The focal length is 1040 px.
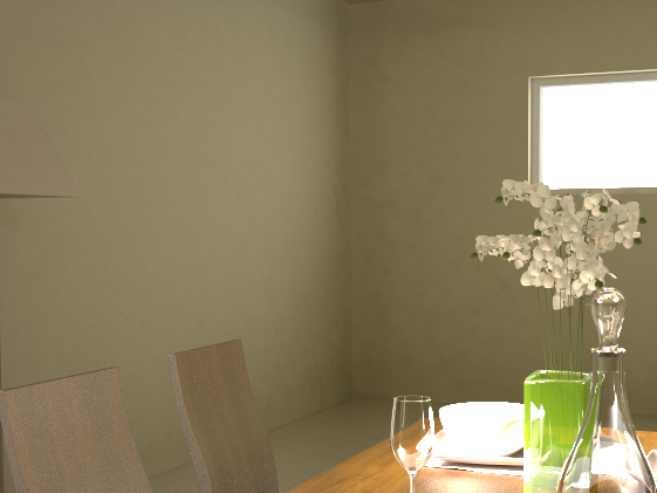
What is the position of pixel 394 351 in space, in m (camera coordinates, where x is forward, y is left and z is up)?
(7.83, -0.50, -0.80)

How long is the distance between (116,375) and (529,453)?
0.91 metres

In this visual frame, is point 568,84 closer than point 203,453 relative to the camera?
No

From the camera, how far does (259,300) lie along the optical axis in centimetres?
658

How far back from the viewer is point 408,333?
778 cm

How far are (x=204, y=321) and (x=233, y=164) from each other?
3.22ft

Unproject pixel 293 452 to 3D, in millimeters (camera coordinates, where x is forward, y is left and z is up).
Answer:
(6065, 207, -1212)

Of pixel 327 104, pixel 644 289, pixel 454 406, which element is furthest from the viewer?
pixel 327 104

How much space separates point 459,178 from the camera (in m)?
7.60

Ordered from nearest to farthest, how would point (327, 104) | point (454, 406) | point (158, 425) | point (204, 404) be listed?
point (454, 406)
point (204, 404)
point (158, 425)
point (327, 104)

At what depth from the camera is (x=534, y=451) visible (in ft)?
6.04

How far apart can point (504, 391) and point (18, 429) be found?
589cm

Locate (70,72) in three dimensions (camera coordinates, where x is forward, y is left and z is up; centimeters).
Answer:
(490, 119, 80)

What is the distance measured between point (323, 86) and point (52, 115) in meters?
3.01

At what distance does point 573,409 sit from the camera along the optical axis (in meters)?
1.81

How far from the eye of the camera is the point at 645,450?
238 centimetres

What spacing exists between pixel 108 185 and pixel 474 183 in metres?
3.21

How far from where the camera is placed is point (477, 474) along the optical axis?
7.10ft

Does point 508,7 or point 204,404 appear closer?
point 204,404

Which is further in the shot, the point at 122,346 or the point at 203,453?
the point at 122,346

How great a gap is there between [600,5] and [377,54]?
1.66 m

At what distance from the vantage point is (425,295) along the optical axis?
772cm

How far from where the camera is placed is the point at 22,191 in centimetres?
377
